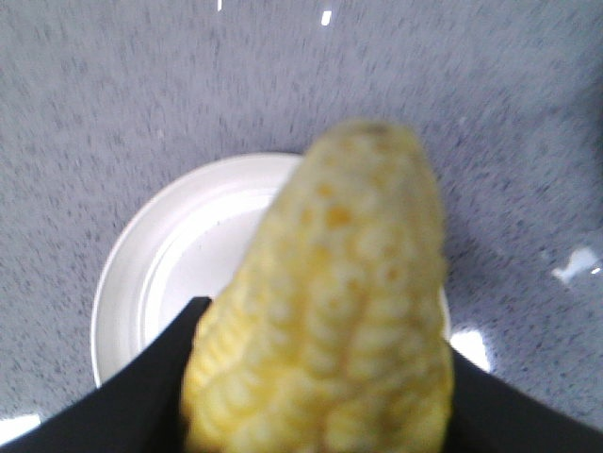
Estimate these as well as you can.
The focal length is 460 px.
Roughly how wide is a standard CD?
About 12 cm

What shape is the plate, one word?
Round

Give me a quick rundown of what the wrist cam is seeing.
A blurry, mottled yellow object fills the lower middle of the view, with dark gripper-like parts on both sides of it. Behind it is a round white plate on a grey speckled surface. A few bright patches of glare show around the edges.

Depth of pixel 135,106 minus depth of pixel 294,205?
Approximately 9.6 inches.

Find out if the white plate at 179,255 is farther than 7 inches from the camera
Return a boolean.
True

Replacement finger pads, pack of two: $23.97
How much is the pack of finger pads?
The pack costs $23.97.

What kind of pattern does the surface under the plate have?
It's speckled, with small light and dark flecks all over.

